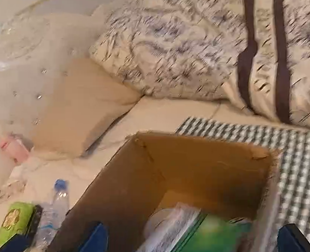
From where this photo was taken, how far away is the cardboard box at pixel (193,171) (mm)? Approximately 345 mm.
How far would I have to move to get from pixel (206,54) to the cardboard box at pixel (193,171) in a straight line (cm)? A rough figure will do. They're about 32 cm apart.
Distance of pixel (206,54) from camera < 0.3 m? No
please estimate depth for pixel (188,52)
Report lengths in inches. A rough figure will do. Depth: 23 in.
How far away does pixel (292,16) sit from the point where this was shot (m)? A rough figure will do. I'd say 0.52 m.
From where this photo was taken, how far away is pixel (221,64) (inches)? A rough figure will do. 20 in.
